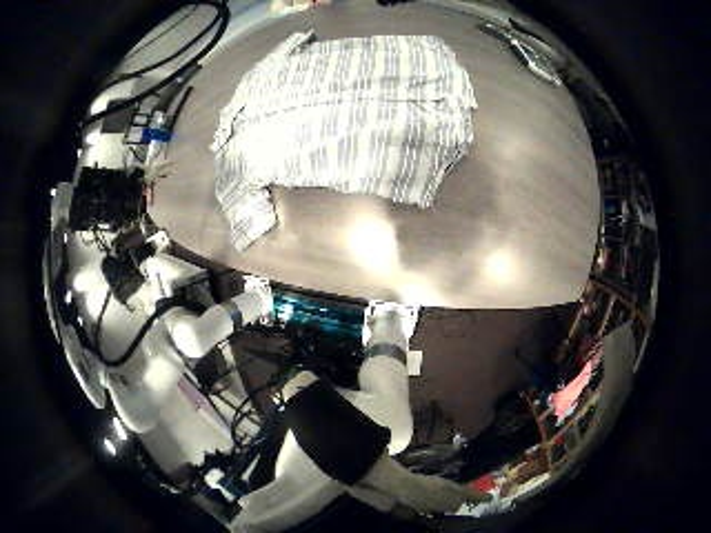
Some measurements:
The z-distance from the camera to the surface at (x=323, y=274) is 37cm.
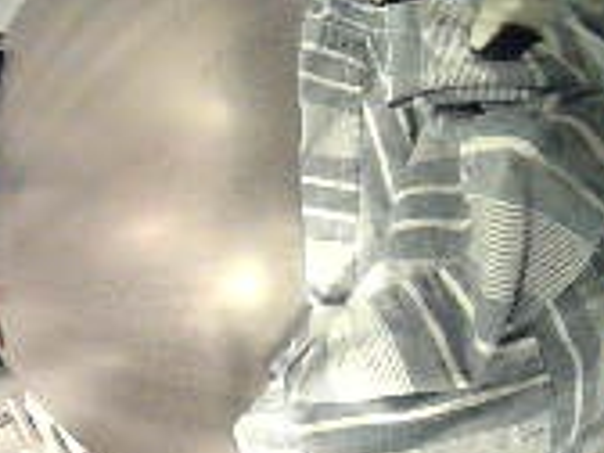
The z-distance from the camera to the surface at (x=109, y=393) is 21cm.
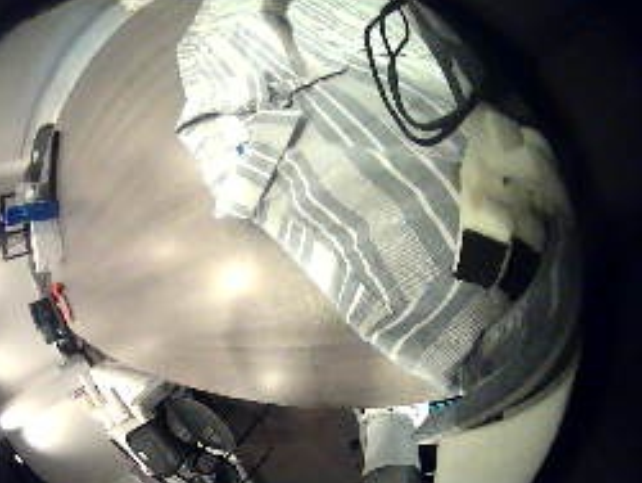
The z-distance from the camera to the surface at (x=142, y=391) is 63cm.
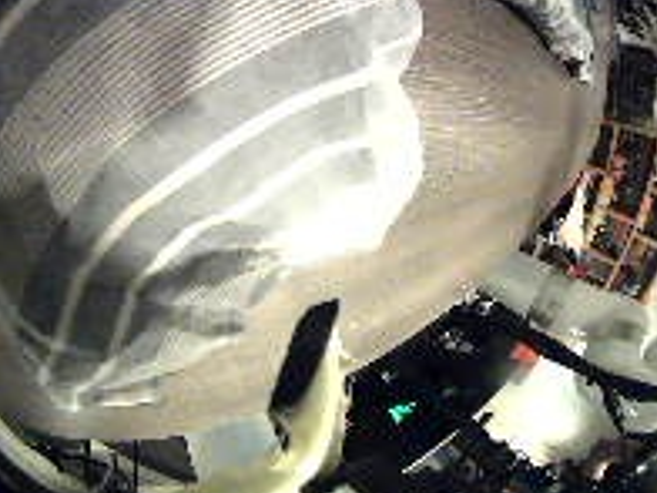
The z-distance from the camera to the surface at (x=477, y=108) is 11cm.
